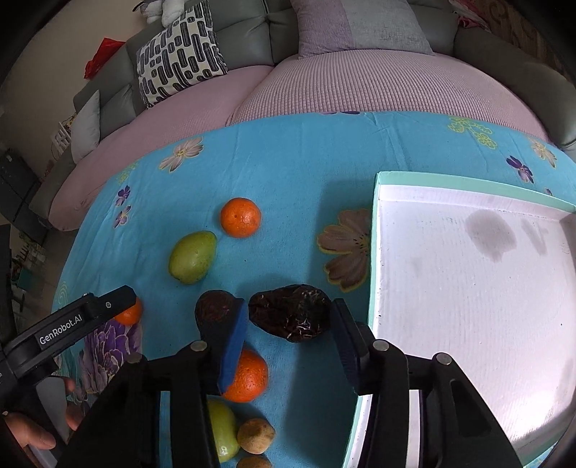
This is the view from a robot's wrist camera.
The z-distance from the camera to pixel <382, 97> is 0.27 m.
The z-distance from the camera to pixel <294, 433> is 0.11 m.
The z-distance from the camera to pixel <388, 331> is 0.12 m.
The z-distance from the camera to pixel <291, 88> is 0.34 m.
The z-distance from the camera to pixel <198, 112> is 0.42 m.
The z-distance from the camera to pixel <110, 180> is 0.37 m.
